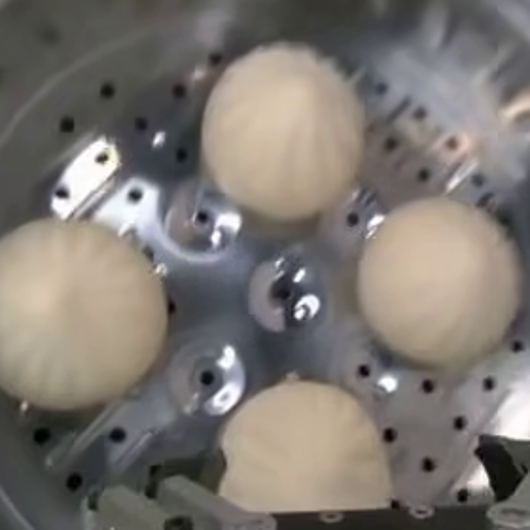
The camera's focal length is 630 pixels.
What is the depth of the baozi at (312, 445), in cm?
26.2
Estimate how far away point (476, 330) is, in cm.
25.8
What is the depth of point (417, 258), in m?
0.260
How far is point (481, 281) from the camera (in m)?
0.255
